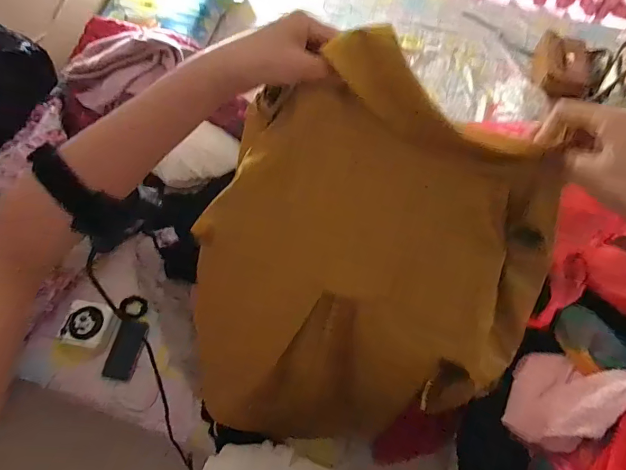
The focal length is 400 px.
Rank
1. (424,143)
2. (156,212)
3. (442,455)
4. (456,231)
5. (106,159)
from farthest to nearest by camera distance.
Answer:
(156,212)
(442,455)
(456,231)
(424,143)
(106,159)

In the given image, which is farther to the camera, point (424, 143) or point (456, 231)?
point (456, 231)

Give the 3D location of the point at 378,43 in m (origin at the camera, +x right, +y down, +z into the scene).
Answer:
(0.054, -0.160, 0.338)

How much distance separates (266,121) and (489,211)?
9.63 inches

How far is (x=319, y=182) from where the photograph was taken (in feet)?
1.452

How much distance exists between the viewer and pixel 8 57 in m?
1.086

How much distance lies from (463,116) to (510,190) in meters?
1.094

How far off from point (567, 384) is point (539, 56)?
1209mm

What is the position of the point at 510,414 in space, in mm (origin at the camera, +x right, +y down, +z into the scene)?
(366, 332, 762)

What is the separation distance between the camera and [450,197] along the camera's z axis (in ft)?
1.418

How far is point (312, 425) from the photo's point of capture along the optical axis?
735 millimetres

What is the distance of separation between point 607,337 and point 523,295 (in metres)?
0.411

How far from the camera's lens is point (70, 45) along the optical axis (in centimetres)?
136.3

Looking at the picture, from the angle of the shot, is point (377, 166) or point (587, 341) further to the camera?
point (587, 341)

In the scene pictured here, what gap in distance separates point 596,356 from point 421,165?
1.933ft

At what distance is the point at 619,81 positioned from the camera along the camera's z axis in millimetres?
1280

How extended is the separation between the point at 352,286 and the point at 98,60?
1.025m

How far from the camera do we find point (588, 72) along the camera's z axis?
54.74 inches

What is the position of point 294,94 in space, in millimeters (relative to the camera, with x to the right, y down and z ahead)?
(-18, -132, 379)

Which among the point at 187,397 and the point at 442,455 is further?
the point at 187,397

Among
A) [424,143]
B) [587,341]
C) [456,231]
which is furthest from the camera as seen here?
[587,341]

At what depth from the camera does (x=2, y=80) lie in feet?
3.610

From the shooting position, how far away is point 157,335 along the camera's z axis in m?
1.039
